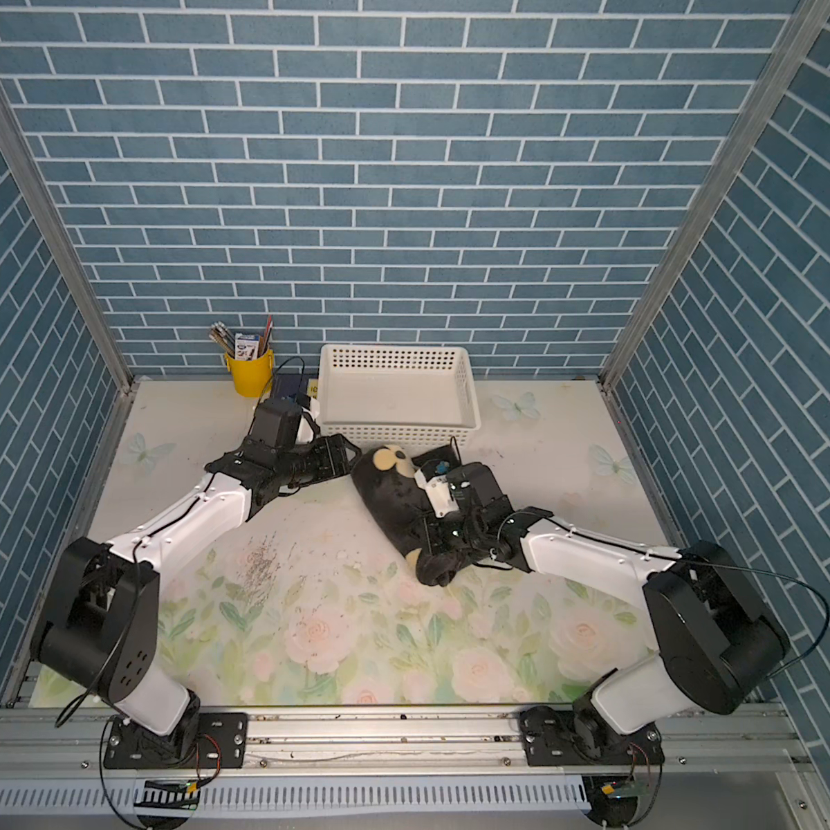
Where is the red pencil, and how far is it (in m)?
(269, 324), 1.129 m
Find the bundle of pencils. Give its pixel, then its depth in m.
(218, 332), 1.074 m
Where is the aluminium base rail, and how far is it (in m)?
(712, 770), 0.730 m
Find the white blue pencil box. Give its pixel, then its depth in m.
(247, 346), 1.071 m
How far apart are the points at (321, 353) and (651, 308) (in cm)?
72.7
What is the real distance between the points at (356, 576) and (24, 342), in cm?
71.6
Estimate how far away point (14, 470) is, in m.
0.86
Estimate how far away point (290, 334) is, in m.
1.16
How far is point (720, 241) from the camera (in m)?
0.91
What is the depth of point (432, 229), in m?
0.98
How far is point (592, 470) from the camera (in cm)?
107.3
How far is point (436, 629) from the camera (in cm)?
86.0
